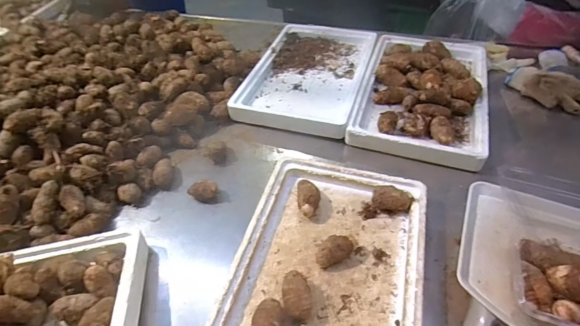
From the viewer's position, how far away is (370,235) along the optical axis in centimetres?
63.9

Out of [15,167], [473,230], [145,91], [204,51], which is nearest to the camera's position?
[473,230]

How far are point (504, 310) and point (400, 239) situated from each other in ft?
0.68

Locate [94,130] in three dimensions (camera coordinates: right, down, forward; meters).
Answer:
(-0.437, -0.072, 0.784)

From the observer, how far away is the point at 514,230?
51.4 cm

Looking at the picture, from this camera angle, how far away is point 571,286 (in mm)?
407

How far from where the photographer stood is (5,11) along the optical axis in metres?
1.38

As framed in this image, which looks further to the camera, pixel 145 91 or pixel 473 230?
pixel 145 91

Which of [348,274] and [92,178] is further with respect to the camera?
[92,178]

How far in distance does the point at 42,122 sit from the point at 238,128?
41.4 centimetres

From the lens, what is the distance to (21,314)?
0.51 meters

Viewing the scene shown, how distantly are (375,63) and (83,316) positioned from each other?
910 mm

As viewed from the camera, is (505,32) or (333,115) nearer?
(333,115)

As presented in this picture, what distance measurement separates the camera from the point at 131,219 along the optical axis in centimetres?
71.1

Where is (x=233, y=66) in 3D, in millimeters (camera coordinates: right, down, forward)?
(-162, -278, 1002)

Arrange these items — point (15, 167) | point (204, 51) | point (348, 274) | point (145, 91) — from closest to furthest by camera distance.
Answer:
point (348, 274) → point (15, 167) → point (145, 91) → point (204, 51)

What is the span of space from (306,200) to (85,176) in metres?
0.45

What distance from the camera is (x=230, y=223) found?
2.286 feet

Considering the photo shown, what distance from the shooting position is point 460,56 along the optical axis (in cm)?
108.9

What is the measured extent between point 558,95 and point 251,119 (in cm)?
81.4

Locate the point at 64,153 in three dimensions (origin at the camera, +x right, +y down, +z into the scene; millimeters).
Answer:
(-463, -20, 717)

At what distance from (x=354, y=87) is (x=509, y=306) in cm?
61.2

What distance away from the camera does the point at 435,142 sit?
784 millimetres
